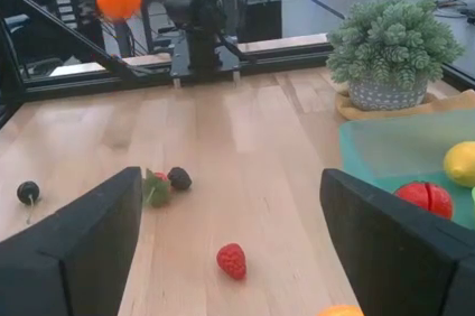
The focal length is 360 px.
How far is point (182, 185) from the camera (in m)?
0.400
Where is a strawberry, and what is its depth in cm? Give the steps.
Location: (231, 254)
Edges: (231, 243), (231, 277)
Apparent span = 277 − 243 = 34 px
Actual span ≈ 2.6 cm
Depth = focal length × actual span / apparent span = 360 × 2.6 / 34 = 27.5 cm
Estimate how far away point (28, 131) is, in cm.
57.4
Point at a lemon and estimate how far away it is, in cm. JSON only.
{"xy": [473, 163], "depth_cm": 33.2}
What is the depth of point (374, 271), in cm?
8.0
